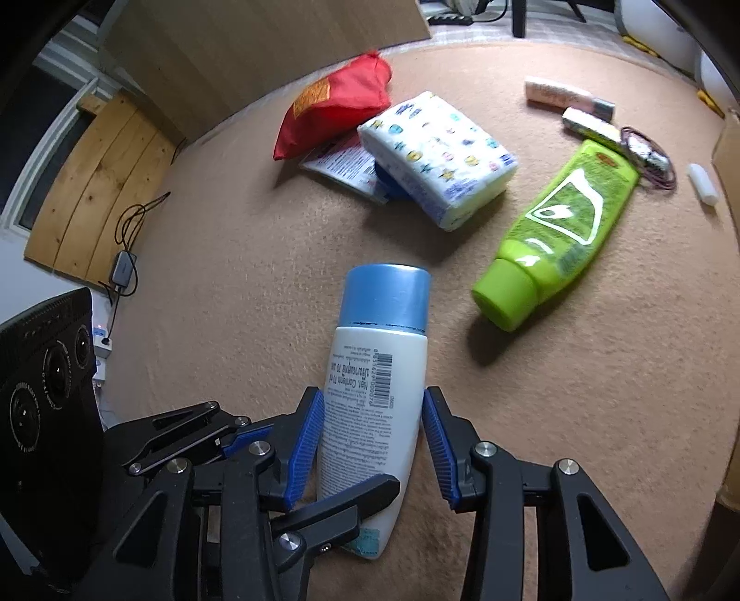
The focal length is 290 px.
Is the blue cap located at column 386, row 297 small enough across to fit a 0.7 inches opening? Reply YES or NO. -> NO
Between the blue cap located at column 386, row 297 and the bottle located at column 553, row 241, what's the distance? -> It's about 3.2 inches.
